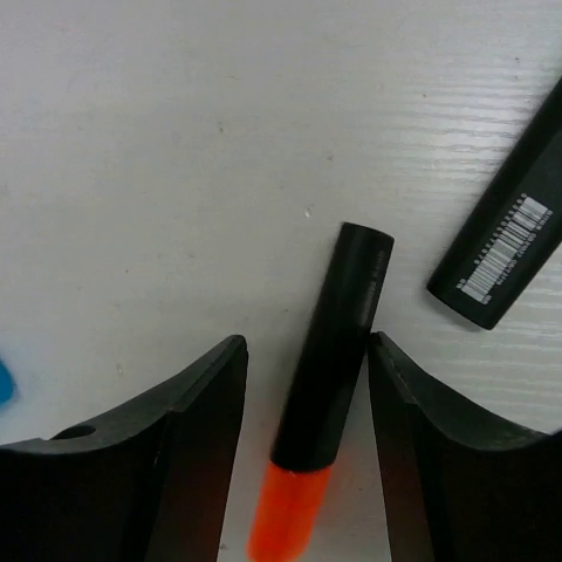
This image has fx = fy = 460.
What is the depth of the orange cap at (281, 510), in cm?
14.5
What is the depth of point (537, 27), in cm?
13.7
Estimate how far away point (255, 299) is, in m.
0.156
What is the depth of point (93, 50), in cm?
16.1
